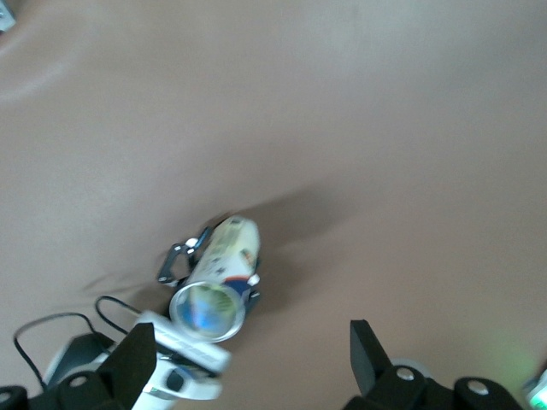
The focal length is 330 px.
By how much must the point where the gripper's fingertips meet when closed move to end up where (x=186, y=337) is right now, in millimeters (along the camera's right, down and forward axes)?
(-96, 98, 231)

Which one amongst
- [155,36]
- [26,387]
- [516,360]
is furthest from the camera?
[26,387]

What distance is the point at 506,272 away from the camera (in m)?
0.540

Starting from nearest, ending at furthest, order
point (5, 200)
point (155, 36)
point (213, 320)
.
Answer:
point (213, 320)
point (155, 36)
point (5, 200)

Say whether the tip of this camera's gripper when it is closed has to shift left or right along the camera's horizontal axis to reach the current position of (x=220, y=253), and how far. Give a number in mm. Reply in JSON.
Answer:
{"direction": "left", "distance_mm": 60}

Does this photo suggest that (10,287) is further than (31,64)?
Yes

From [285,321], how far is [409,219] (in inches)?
11.11

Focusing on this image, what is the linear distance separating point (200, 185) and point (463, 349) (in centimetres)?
55.1

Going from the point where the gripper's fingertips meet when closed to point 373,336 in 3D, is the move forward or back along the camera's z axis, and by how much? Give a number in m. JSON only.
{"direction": "back", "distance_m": 0.033}

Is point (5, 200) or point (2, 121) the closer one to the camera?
point (2, 121)

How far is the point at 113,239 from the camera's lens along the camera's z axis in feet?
1.835

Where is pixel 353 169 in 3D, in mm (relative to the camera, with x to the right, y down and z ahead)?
(117, -55, 498)

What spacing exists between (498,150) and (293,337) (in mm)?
455

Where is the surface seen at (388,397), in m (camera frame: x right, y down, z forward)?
(0.032, 0.054, 0.092)

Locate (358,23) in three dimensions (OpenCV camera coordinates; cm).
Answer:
(11.0, -24.2, 43.3)

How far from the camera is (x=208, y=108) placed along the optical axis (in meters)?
0.481

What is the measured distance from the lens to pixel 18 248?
57.5 cm

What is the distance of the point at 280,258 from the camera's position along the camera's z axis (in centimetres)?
55.5

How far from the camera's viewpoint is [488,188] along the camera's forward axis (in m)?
0.495

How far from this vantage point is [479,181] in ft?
1.615

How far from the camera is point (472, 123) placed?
18.32 inches

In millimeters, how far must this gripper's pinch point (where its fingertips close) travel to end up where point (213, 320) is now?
241

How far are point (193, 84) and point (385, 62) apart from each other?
26.9cm

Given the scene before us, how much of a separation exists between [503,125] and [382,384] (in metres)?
0.495

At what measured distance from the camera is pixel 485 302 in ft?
1.840

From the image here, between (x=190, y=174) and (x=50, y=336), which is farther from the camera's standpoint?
(x=50, y=336)

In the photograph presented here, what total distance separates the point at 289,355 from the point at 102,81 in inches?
22.08
